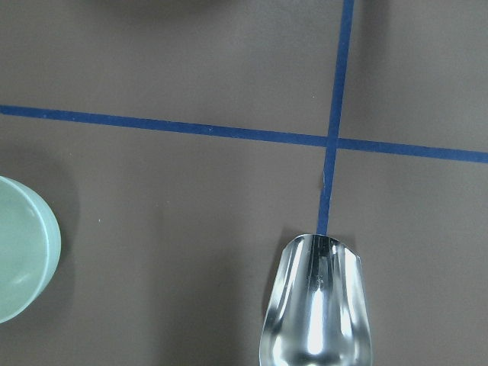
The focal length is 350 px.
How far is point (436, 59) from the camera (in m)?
0.330
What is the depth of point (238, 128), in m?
0.343
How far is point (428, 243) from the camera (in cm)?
33.2
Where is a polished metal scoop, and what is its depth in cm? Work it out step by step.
Pixel: (316, 304)
Edge pixels: (269, 300), (364, 300)
Size in the image = 364 - 269 = 95 px
Actual size ≈ 8.7 cm
Depth = focal length · actual size / size in the image = 350 · 8.7 / 95 = 32.1 cm
